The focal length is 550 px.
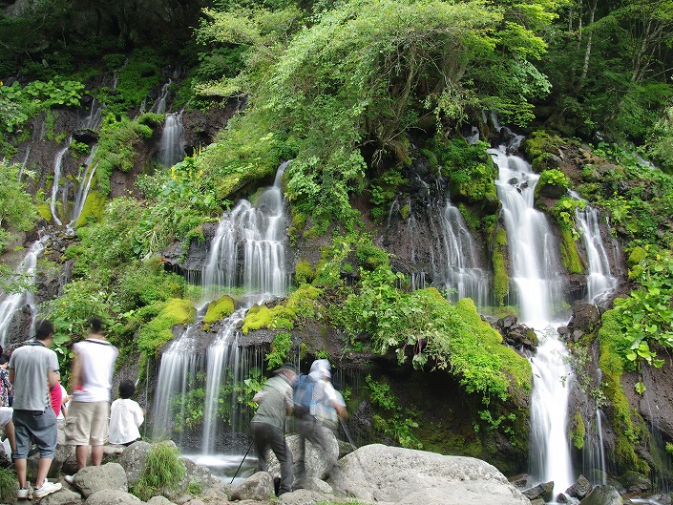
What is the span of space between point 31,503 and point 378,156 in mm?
10967

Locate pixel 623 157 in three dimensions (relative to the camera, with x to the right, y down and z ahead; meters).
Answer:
(9.36, -3.11, 17.61)

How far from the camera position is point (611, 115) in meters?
18.7

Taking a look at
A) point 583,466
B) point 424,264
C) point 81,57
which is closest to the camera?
point 583,466

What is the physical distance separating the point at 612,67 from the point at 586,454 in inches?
615

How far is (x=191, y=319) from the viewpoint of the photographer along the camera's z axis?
416 inches

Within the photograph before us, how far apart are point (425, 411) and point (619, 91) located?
1452cm

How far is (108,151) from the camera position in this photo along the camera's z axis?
17.0 metres

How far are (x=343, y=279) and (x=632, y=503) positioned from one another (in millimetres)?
6397

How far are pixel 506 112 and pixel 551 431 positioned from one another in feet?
29.6

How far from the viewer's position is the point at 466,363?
947 cm

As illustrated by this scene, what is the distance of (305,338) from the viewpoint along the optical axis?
991 centimetres

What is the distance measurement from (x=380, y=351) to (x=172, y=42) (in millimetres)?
18370

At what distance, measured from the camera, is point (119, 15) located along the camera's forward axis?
74.8 feet

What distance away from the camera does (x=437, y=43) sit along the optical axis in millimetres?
12581

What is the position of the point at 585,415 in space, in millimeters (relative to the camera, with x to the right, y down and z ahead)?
(4523, 2963, 9833)

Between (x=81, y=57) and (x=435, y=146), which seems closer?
(x=435, y=146)

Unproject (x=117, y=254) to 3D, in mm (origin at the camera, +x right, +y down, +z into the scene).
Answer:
(-5198, 45, 13159)

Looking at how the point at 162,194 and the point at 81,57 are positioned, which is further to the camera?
the point at 81,57

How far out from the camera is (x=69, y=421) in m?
5.89

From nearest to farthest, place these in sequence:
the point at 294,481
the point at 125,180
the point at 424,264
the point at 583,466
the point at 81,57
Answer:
the point at 294,481 → the point at 583,466 → the point at 424,264 → the point at 125,180 → the point at 81,57

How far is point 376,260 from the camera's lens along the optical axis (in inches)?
467

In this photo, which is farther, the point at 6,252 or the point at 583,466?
the point at 6,252
